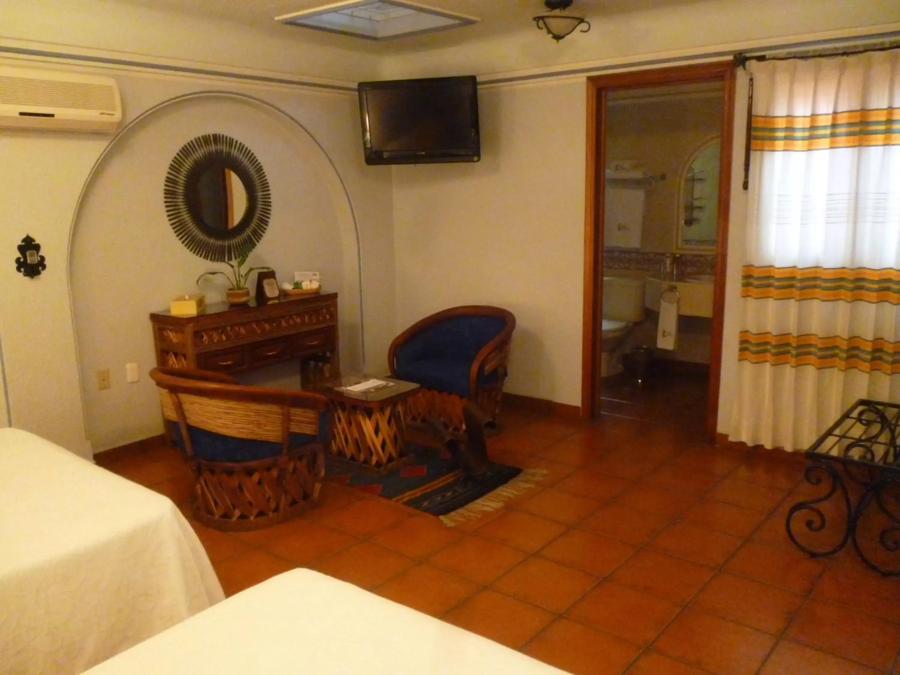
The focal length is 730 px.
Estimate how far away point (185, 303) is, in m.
4.219
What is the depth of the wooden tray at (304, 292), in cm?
489.8
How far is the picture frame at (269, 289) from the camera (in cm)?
467.6
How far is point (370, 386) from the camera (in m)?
4.160
